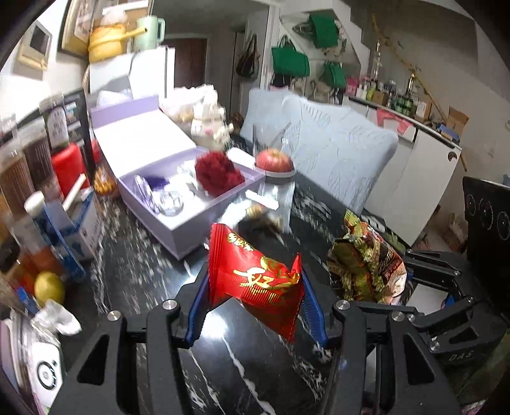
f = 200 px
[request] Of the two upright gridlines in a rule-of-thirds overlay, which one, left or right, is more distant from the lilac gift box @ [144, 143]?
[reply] right
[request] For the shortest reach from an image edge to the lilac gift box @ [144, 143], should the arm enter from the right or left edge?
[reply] left
